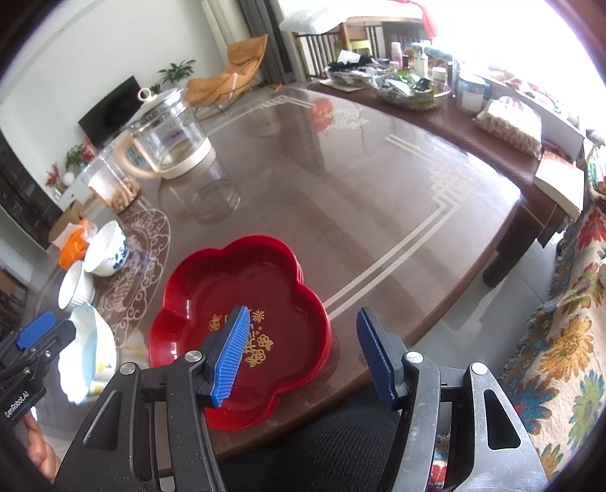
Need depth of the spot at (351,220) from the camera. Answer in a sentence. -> Looking through the camera, the spot at (351,220) is about 10.9 inches away.
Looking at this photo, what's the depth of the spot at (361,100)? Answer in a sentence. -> The camera is separated from the spot at (361,100) by 23.4 inches.
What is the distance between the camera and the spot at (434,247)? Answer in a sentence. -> The distance between the camera and the spot at (434,247) comes out to 9.1 inches.
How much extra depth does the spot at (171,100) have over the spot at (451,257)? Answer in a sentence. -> Relative to the camera, the spot at (171,100) is deeper than the spot at (451,257) by 4.9 inches.
